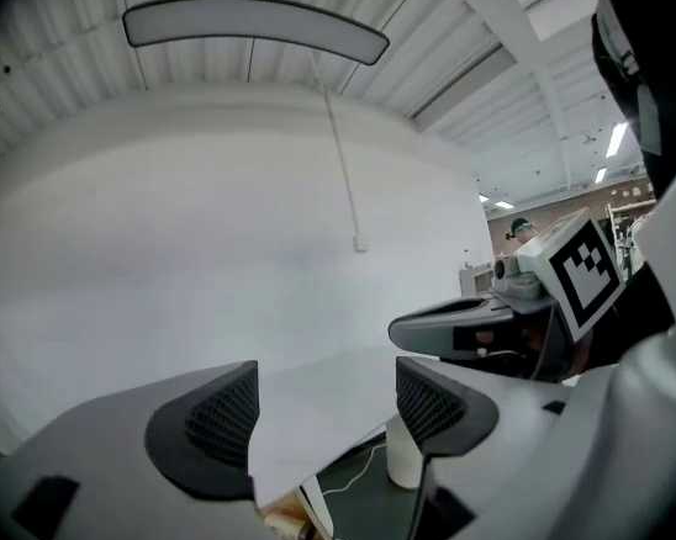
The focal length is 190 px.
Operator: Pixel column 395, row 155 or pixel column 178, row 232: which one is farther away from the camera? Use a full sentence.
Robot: Checking pixel column 395, row 155 against pixel column 178, row 232, the farther from the camera turns out to be pixel column 395, row 155.
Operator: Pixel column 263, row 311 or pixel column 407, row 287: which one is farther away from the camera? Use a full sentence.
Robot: Checking pixel column 263, row 311 against pixel column 407, row 287, the farther from the camera turns out to be pixel column 407, row 287.
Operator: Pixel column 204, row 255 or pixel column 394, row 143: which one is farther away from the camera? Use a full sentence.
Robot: Checking pixel column 204, row 255 against pixel column 394, row 143, the farther from the camera turns out to be pixel column 394, row 143.
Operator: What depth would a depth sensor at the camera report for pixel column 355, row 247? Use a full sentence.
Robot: In camera coordinates, pixel column 355, row 247 has a depth of 963mm.
